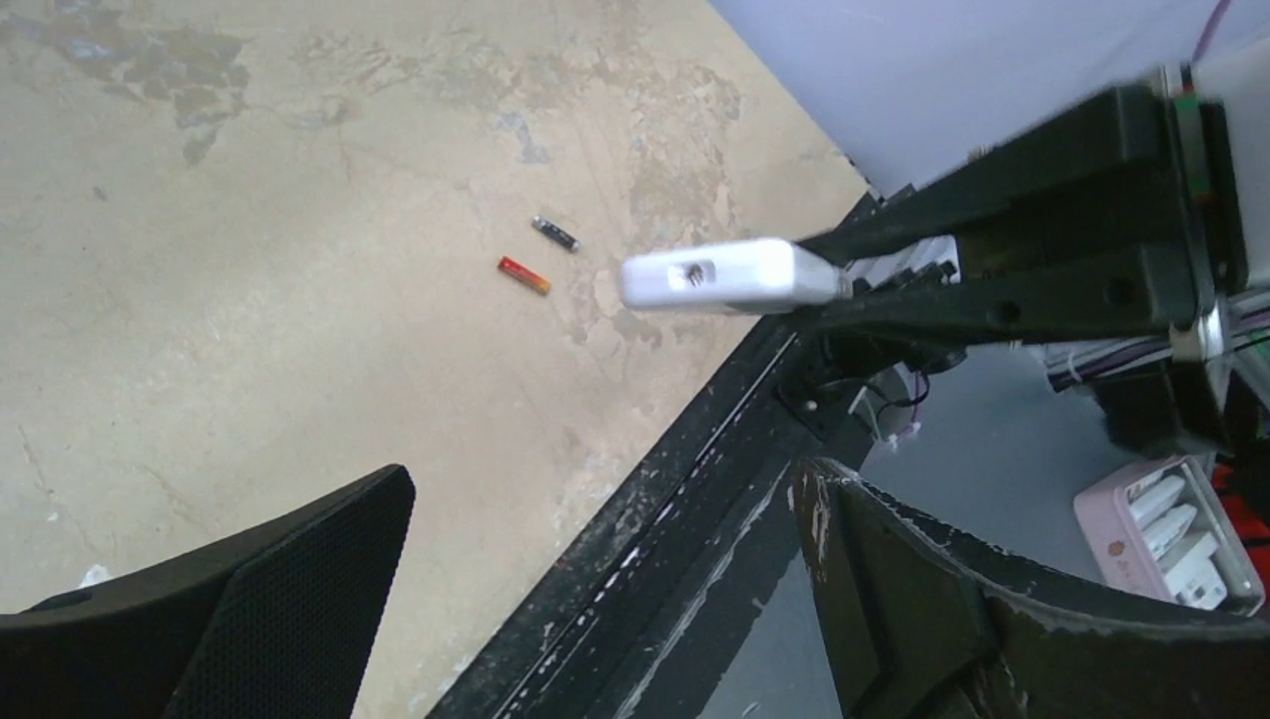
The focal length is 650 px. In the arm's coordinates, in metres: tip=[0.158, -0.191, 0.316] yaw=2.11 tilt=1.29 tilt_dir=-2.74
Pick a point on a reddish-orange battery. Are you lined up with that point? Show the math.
Reddish-orange battery: at (509, 265)
Spot straight below the gripper: (415, 583)
Gap right in the image ≈ 0.037 m
Gap up in the image ≈ 0.237 m
Image right, in the arm's axes = (cos(yaw), sin(yaw)) = (cos(2.11), sin(2.11)) = (-0.513, 0.858)
Image up, in the arm's axes = (-sin(yaw), cos(yaw)) = (-0.858, -0.513)
Move = gap right · image right + gap up · image up = 0.037 · (-0.513, 0.858) + 0.237 · (-0.858, -0.513) = (-0.222, -0.090) m
Target = tip + move = (0.158, -0.191) + (-0.222, -0.090) = (-0.064, -0.281) m
Distance to move = √((-0.222)² + (-0.090)²) = 0.240 m
Lined up (within 0.02 m)? 0.240 ≥ 0.02, so no
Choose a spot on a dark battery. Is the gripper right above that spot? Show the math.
Dark battery: at (544, 225)
Spot straight below the gripper: (415, 583)
Gap right in the image ≈ 0.061 m
Gap up in the image ≈ 0.284 m
Image right, in the arm's axes = (cos(yaw), sin(yaw)) = (cos(2.11), sin(2.11)) = (-0.513, 0.858)
Image up, in the arm's axes = (-sin(yaw), cos(yaw)) = (-0.858, -0.513)
Move = gap right · image right + gap up · image up = 0.061 · (-0.513, 0.858) + 0.284 · (-0.858, -0.513) = (-0.275, -0.093) m
Target = tip + move = (0.158, -0.191) + (-0.275, -0.093) = (-0.117, -0.284) m
Distance to move = √((-0.275)² + (-0.093)²) = 0.290 m
Lined up (within 0.02 m)? 0.290 ≥ 0.02, so no
